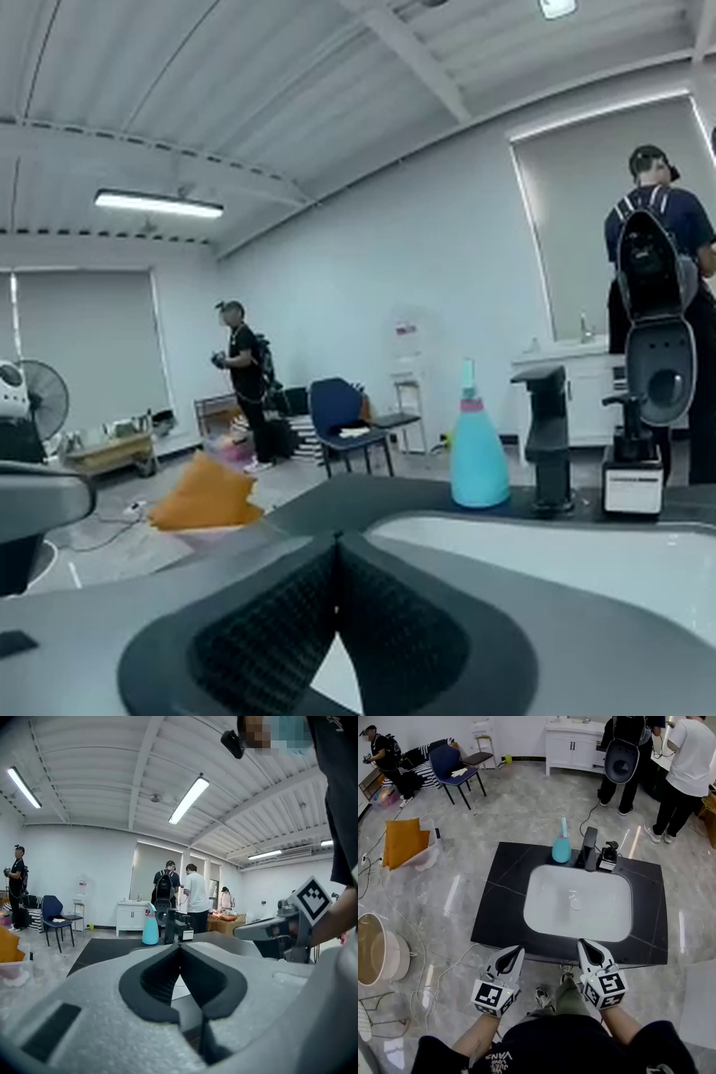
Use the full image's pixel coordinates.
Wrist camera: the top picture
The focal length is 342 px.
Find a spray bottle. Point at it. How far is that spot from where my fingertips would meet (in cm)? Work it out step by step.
Where the fingertips would meet: at (314, 525), depth: about 10.7 cm
Spray bottle: at (479, 447), depth: about 45.4 cm
Forward = object depth - fingertip depth = 45.4 - 10.7 = 34.7 cm
Right of the fingertips: about 20.9 cm
Down from the fingertips: about 6.4 cm
Total distance = sqrt(forward^2 + right^2 + down^2) = sqrt(34.7^2 + 20.9^2 + 6.4^2) = 41.0 cm
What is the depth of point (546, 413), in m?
0.39
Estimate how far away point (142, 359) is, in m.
4.13
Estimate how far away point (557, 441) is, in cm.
31.3
